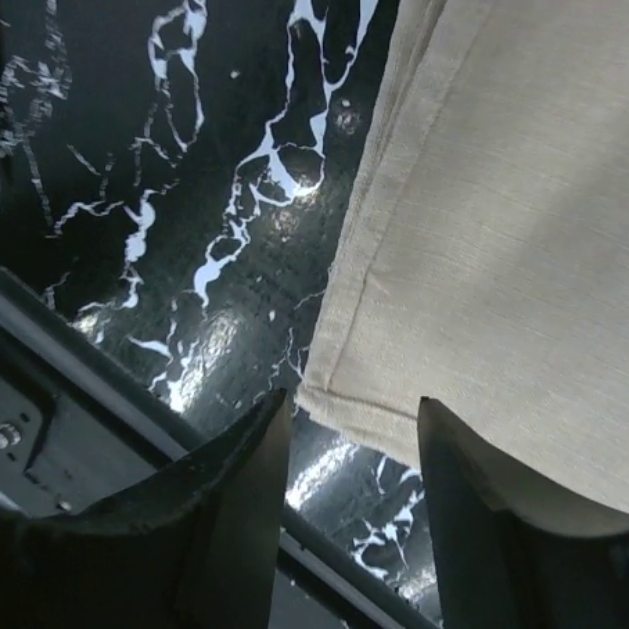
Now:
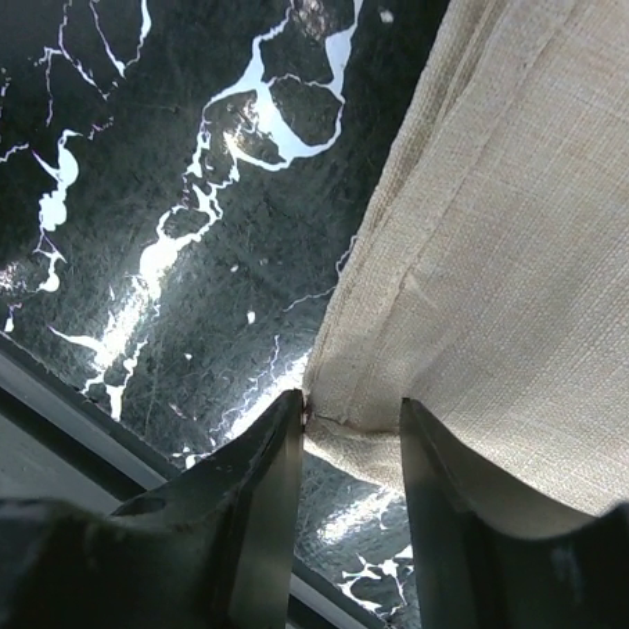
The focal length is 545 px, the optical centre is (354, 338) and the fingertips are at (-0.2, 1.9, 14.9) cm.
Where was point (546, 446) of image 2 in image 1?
[490, 401]
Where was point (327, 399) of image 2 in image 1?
[315, 372]
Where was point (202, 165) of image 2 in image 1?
[236, 206]
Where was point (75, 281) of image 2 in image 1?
[148, 298]
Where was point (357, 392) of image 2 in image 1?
[337, 365]
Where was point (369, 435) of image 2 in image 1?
[346, 400]
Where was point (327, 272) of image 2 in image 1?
[322, 276]
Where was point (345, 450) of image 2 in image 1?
[328, 411]
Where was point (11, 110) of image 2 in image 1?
[113, 179]
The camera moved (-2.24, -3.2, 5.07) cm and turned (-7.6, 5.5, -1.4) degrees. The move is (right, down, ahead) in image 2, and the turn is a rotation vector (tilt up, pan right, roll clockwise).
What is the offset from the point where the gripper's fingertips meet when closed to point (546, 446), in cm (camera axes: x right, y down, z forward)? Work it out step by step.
Match in image 1: (490, 401)
Lens distortion: small
With the camera's turn undone = (490, 401) rotated by (7.6, -5.5, 1.4) degrees = (434, 330)
Parallax in y = 330 - 446 = -116 px
Pixels from centre = 330 - 338 = -8 px
Depth = (focal length * move down - pixels from centre * move ahead) / parallax = (545 * (-3.2) - (-8) * 5.07) / (-116) = (-1744 - (-40.56)) / (-116) = -1703.44 / (-116) = 14.7 cm
Right of the camera = (x - centre x) * depth / focal length = (546 - 354) * 14.7 / 545 = 5.2 cm
Down from the camera = (y - centre y) * depth / focal length = (446 - 338) * 14.7 / 545 = 2.9 cm
Offset = (right, down, depth) - fingertips = (5.2, 2.9, 14.7) - (-0.2, 1.9, 14.9) = (5.4, 1.0, -0.2) cm
Would the fingertips close on that exact spot? no
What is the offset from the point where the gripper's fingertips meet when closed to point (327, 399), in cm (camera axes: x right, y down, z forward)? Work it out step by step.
Match in image 1: (315, 372)
Lens distortion: small
With the camera's turn undone = (315, 372) rotated by (7.6, -5.5, 1.4) degrees = (262, 298)
Parallax in y = 298 - 399 = -101 px
Pixels from centre = 298 - 338 = -40 px
Depth = (focal length * move down - pixels from centre * move ahead) / parallax = (545 * (-3.2) - (-40) * 5.07) / (-101) = (-1744 - (-202.8)) / (-101) = -1541.2 / (-101) = 15.3 cm
Right of the camera = (x - centre x) * depth / focal length = (327 - 354) * 15.3 / 545 = -0.8 cm
Down from the camera = (y - centre y) * depth / focal length = (399 - 338) * 15.3 / 545 = 1.7 cm
Offset = (right, down, depth) - fingertips = (-0.8, 1.7, 15.3) - (-0.2, 1.9, 14.9) = (-0.6, -0.2, 0.4) cm
Would the fingertips close on that exact spot? yes
